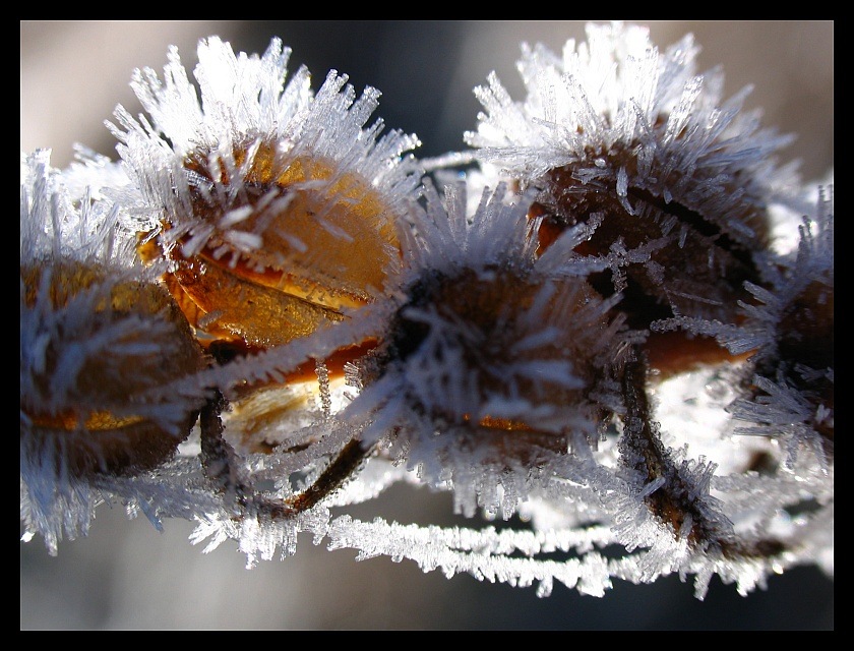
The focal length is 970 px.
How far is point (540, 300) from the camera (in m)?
0.034
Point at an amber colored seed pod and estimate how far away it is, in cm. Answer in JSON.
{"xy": [288, 252], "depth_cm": 3.5}
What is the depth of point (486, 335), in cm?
3.3
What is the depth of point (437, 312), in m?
0.033
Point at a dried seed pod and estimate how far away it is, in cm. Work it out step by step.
Pixel: (639, 167)
Edges: (524, 57), (758, 280)
Size in pixels = sqrt((758 - 524)^2 + (280 - 57)^2) = 323 px
True size ≈ 1.3 cm
Depth = focal length * true size / size in pixels = 970 * 1.3 / 323 = 3.9 cm
